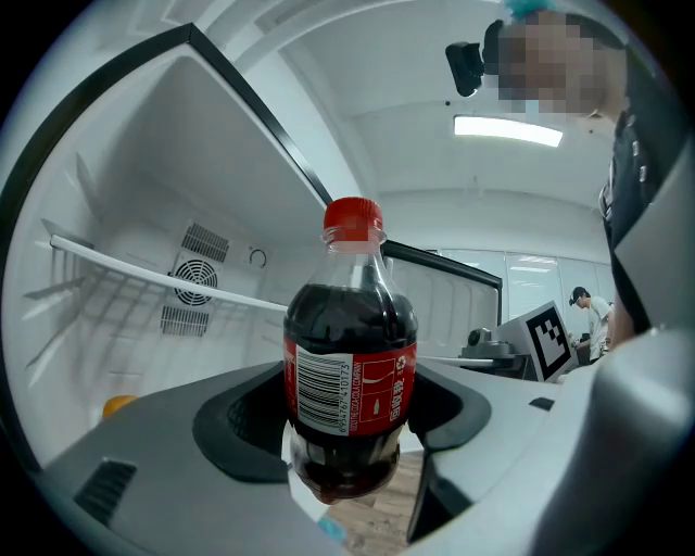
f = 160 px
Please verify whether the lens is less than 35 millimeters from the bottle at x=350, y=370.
No
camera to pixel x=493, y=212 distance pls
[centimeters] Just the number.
201.8
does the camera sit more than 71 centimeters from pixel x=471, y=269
No
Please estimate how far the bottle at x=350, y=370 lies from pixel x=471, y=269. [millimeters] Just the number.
438
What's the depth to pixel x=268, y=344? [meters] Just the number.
0.339
